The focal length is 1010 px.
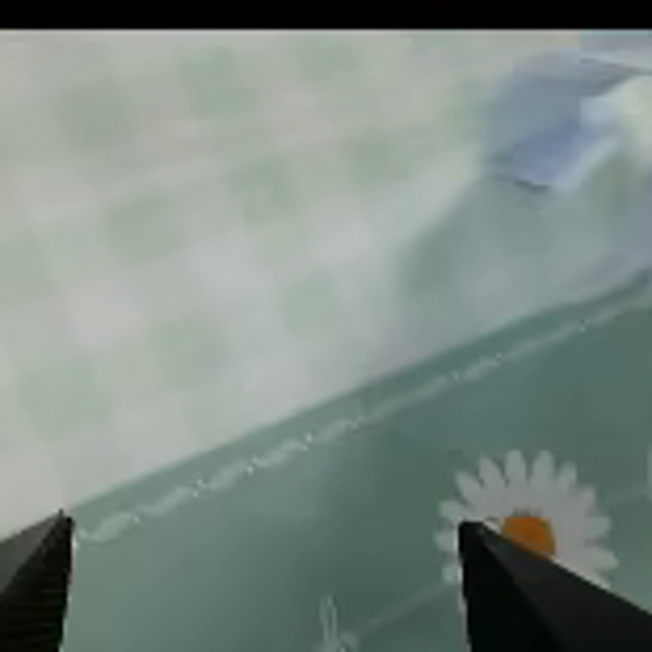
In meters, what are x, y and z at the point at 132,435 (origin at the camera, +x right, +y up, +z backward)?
(-0.104, -0.059, -0.539)

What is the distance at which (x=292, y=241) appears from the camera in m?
0.60

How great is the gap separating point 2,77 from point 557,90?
36.0 cm

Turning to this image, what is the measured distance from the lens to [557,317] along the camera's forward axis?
65.0 centimetres

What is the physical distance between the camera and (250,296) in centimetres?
58.5

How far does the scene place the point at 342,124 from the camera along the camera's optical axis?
636mm

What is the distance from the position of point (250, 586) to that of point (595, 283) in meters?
0.30

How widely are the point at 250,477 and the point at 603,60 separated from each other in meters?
0.39

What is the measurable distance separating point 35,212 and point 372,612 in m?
0.29

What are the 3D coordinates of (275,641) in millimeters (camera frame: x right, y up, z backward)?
(-27, -170, -535)

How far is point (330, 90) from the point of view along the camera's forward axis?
25.16 inches

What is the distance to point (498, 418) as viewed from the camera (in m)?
0.62

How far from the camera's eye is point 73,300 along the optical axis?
55.0 cm

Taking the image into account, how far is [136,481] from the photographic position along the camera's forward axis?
0.53 m

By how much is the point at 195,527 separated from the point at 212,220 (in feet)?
0.58

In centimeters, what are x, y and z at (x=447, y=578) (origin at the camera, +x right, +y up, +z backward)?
(7.0, -14.6, -57.8)

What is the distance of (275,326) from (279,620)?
16.6 cm

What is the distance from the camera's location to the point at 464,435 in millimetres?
606

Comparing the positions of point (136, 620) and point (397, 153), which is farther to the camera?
point (397, 153)
